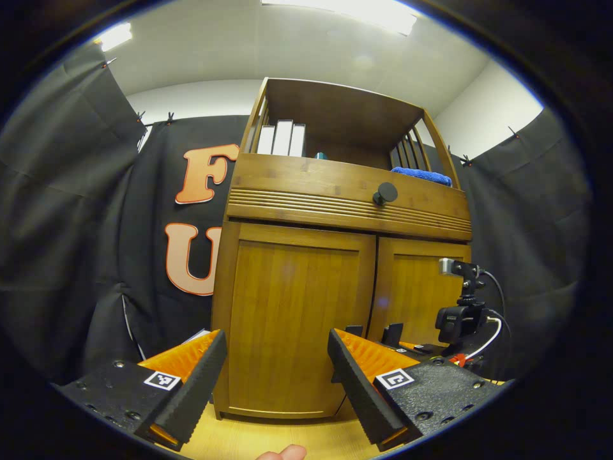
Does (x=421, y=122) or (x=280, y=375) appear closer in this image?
(x=280, y=375)

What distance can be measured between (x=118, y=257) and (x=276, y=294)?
2.573ft

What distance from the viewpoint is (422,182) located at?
0.411m

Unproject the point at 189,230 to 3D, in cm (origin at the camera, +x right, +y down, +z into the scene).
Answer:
(-44.2, 0.0, 68.8)

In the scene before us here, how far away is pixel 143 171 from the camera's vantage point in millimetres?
702

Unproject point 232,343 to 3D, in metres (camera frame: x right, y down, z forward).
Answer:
(-0.128, 0.237, 0.302)

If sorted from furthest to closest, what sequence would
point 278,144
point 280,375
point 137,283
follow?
point 137,283 > point 278,144 > point 280,375

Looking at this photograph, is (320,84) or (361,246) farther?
(320,84)

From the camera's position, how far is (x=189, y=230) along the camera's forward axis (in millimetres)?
688

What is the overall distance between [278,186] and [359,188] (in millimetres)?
158

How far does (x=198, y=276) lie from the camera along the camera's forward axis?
2.180ft

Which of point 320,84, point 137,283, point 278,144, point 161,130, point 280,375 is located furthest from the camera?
point 161,130

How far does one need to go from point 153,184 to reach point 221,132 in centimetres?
42.8

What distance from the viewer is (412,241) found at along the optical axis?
38.0 cm

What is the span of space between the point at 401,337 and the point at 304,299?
24.9 cm

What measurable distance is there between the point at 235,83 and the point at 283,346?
192.5cm

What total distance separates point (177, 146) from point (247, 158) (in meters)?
0.706

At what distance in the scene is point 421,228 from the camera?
0.377 meters

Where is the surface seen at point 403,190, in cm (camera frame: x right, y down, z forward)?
(21.0, -9.6, 39.8)

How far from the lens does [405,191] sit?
15.66 inches

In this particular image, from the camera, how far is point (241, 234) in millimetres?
337

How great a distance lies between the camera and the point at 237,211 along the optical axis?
0.340 meters

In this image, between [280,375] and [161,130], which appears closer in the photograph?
[280,375]
